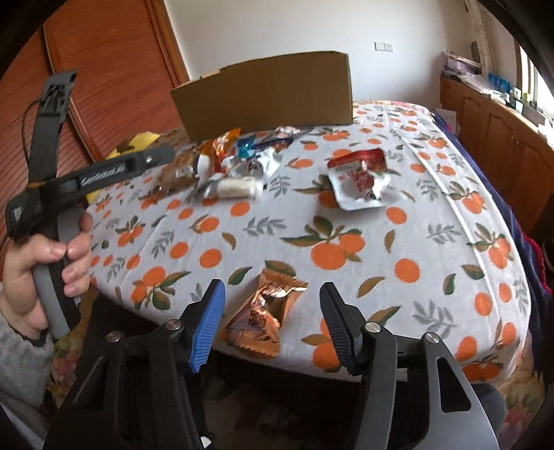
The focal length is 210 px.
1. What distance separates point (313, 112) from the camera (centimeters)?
around 29.8 centimeters
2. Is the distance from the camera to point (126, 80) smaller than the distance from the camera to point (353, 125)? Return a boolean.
false
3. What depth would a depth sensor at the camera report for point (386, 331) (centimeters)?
around 6.7 centimeters
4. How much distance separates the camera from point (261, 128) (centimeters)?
around 33.8 centimeters
